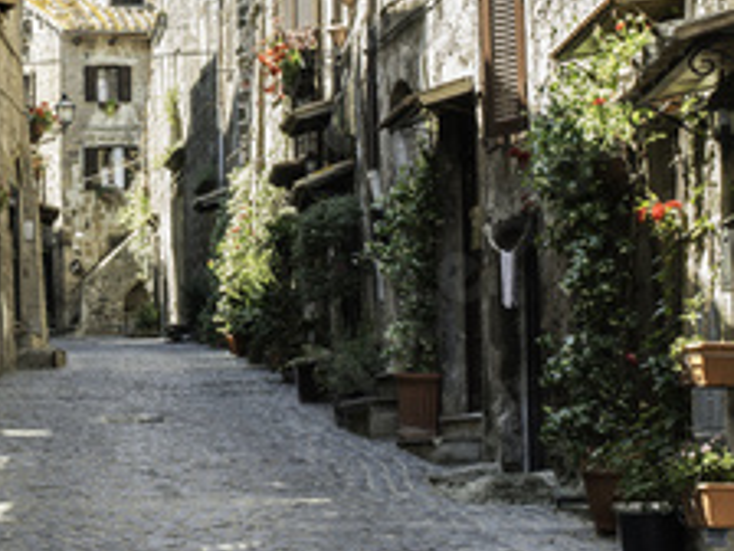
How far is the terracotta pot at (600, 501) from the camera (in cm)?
971.1
